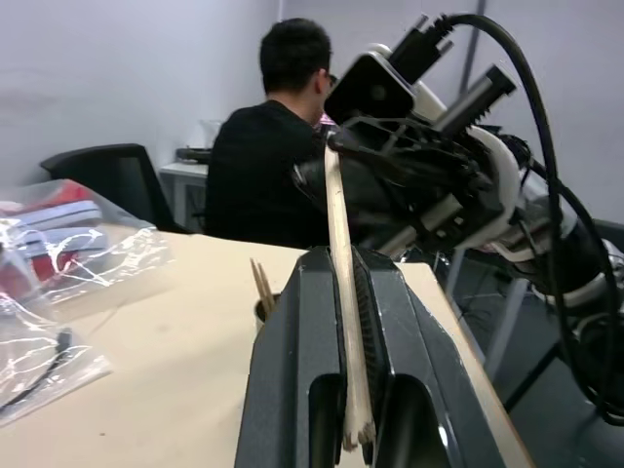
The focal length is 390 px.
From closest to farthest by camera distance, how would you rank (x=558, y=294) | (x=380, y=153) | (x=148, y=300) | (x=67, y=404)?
(x=380, y=153) → (x=558, y=294) → (x=67, y=404) → (x=148, y=300)

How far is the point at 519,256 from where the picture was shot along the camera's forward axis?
0.27m

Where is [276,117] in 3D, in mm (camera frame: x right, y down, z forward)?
(-84, -292, 959)

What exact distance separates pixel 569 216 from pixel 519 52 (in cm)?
13.7

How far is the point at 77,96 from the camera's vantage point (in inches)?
33.58

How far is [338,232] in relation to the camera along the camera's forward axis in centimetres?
9.9

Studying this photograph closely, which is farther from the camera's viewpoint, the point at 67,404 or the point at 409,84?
the point at 67,404

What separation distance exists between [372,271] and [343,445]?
33 millimetres

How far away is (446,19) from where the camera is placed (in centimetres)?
18.6

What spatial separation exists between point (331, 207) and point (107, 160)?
0.93 meters

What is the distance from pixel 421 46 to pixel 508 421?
341 mm

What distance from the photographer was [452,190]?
0.18 m

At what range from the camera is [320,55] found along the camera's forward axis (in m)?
0.95

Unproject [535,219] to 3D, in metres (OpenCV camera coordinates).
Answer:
(0.143, -0.009, 0.239)

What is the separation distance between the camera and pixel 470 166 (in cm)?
17.5

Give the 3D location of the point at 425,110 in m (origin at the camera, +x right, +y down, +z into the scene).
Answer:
(0.063, -0.067, 0.208)

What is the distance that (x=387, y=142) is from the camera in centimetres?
15.5

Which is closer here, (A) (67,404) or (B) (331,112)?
(B) (331,112)

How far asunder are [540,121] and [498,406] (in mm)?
308

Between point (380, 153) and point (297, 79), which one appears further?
point (297, 79)

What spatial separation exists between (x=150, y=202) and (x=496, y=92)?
1011 millimetres

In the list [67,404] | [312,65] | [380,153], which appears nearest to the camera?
[380,153]

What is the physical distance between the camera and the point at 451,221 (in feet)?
0.61
